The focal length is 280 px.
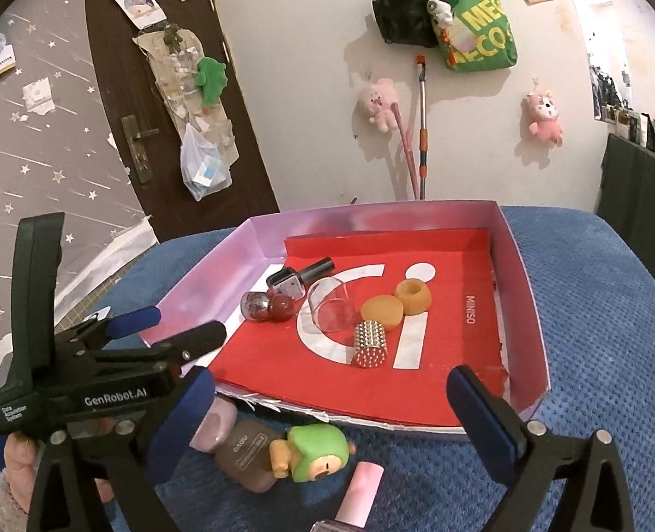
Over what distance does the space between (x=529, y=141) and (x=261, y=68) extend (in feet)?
4.394

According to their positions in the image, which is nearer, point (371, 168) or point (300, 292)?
point (300, 292)

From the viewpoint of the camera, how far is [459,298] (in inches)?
9.68

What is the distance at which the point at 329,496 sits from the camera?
13.3 centimetres

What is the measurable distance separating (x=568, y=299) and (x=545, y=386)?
0.175m

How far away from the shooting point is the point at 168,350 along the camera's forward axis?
127 mm

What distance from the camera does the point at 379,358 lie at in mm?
208

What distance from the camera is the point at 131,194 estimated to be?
0.712 metres

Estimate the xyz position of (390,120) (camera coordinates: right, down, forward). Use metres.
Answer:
(0.268, -0.633, 1.086)

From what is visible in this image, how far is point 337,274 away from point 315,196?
1.278 m

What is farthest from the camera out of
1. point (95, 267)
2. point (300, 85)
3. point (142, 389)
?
point (300, 85)

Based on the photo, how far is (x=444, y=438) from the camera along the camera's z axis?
0.137 m

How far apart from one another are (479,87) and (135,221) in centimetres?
142.2

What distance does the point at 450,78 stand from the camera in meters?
0.949

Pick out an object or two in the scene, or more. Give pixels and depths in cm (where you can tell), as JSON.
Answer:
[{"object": "cushion", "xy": [606, 336]}, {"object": "green toy", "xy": [317, 449], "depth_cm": 13.3}, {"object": "tray", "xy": [525, 289], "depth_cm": 15.2}]

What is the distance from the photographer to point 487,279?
25.0cm

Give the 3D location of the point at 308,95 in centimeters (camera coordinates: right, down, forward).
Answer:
(-9.2, -83.4, 120.3)

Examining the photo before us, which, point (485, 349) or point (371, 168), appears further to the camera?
point (371, 168)
